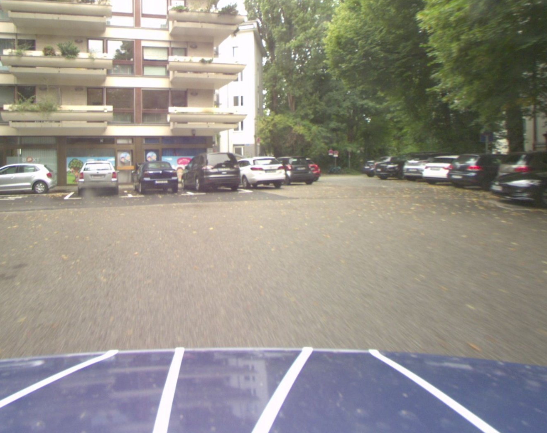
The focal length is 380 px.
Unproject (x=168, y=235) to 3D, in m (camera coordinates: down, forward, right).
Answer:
(0.40, 7.57, -2.17)

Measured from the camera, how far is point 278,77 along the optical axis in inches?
1634

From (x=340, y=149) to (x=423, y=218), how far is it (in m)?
35.6

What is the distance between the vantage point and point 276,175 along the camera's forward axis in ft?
56.9

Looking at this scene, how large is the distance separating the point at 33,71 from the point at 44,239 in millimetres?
13668

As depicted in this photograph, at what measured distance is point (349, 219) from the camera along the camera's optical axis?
9.91 m

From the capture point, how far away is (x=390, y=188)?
62.1 feet

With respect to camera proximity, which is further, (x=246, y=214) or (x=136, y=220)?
(x=246, y=214)

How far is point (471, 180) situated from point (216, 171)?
999 cm

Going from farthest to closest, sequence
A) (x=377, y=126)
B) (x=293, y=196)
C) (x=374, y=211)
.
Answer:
(x=377, y=126), (x=293, y=196), (x=374, y=211)

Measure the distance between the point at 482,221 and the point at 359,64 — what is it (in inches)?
543

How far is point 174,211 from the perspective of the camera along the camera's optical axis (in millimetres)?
10637

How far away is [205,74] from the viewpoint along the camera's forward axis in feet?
68.4

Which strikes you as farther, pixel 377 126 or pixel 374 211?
pixel 377 126

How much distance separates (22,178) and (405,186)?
18.1 meters

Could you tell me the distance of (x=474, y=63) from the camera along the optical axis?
1071 cm

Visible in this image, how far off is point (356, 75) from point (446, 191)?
8.72 m

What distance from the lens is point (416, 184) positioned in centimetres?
2127

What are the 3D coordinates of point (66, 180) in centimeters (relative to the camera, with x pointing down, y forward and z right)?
(-179, 1859, -1120)

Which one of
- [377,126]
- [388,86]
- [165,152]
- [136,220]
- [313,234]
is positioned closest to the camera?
[313,234]

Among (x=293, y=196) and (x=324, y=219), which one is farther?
(x=293, y=196)

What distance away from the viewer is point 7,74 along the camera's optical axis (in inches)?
643

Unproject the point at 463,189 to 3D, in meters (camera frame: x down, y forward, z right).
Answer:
(-1.33, 18.40, 7.66)
